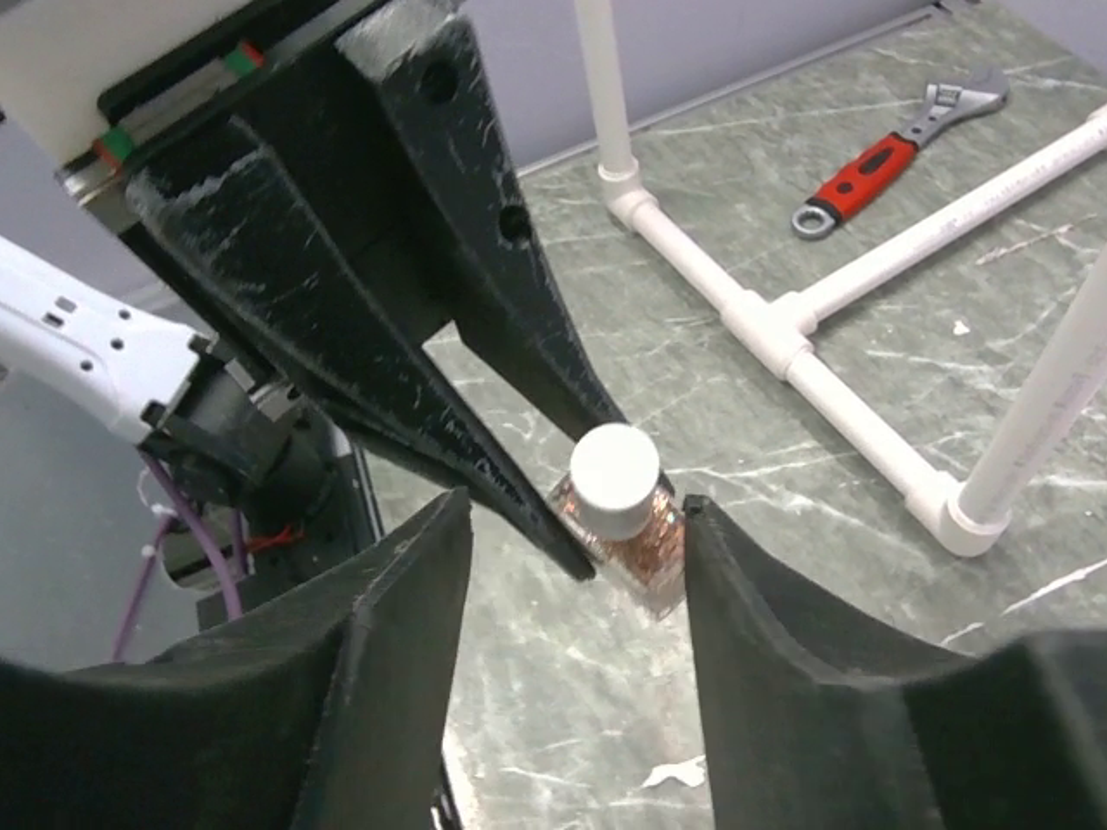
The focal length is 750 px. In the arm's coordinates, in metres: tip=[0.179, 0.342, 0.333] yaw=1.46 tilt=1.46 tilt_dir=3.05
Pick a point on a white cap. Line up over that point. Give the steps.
White cap: pixel (616, 457)
Where the gripper would land: (690, 768)
Gap right in the picture ≈ 0.011 m (measured parallel to the ground, though from here the point appears left of the landing spot)
Gap up in the picture ≈ 0.000 m
Picture right, in the arm's axes = (cos(yaw), sin(yaw)) = (cos(1.46), sin(1.46)) = (0.111, 0.994)
Picture up, in the arm's axes = (-sin(yaw), cos(yaw)) = (-0.994, 0.111)
Move = gap right × picture right + gap up × picture up = 0.011 × (0.111, 0.994) + 0.000 × (-0.994, 0.111) = (0.001, 0.011) m
New position = tip + move = (0.179, 0.342) + (0.001, 0.011) = (0.180, 0.353) m
Distance to move = √(0.001² + 0.011²) = 0.011 m
Lined up before the move (within 0.02 m)? 0.011 < 0.02, so yes
